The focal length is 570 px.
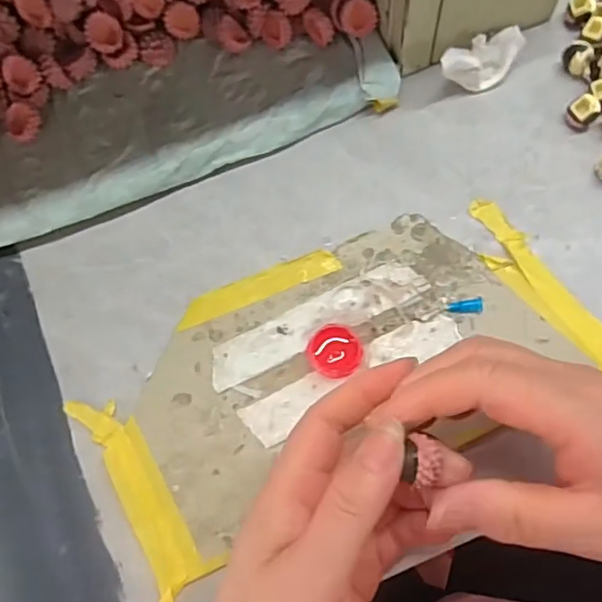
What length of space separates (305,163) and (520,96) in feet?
0.433

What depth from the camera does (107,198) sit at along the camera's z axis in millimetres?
321

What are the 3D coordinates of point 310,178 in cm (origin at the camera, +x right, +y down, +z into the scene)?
(0.6, -6.8, 33.2)

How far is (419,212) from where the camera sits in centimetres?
31.9

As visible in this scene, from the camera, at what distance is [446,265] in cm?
30.5

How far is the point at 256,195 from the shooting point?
0.332 m

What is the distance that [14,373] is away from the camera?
0.305 metres

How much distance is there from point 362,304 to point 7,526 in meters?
0.206

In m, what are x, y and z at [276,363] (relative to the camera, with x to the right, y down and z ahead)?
(-0.012, 0.033, 0.293)

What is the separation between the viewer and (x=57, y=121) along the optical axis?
0.343 m

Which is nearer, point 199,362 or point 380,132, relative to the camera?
point 199,362

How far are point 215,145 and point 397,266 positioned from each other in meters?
0.123

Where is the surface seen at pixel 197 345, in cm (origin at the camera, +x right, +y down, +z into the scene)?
(-5.3, 2.4, 30.0)

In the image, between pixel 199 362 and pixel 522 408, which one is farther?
pixel 199 362

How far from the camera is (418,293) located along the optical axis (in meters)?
0.298

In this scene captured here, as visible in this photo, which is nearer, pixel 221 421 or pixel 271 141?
pixel 221 421

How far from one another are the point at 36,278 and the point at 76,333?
0.041 m

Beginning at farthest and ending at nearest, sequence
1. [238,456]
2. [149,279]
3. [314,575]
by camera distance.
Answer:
[149,279] → [238,456] → [314,575]

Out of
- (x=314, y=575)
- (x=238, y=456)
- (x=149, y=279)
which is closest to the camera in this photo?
(x=314, y=575)

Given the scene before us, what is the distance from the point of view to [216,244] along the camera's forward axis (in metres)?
0.325

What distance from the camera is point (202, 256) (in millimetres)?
322

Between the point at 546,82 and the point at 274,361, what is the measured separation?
0.750 feet

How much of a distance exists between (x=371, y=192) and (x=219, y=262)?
9.3 cm
